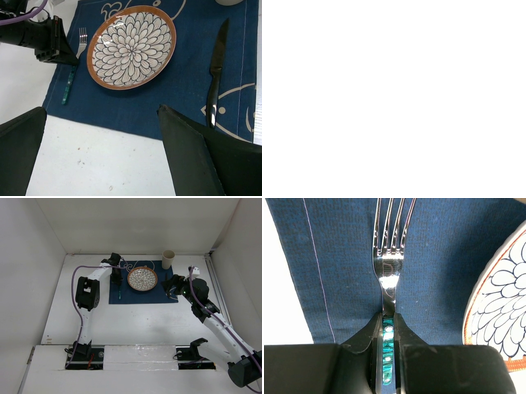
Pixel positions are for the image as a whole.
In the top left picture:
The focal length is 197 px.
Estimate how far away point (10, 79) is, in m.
0.65
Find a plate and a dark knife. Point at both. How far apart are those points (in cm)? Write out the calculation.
Plate: at (132, 47), depth ≈ 44.6 cm
Dark knife: at (216, 73), depth ≈ 34.1 cm
Difference in the image plane ≈ 15.2 cm
Depth difference = 44.6 - 34.1 = 10.5 cm
Distance = √(difference in the image plane² + depth difference²) = √(15.2² + 10.5²) = 18.5 cm
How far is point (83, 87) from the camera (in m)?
0.48
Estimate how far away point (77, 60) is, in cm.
50.4
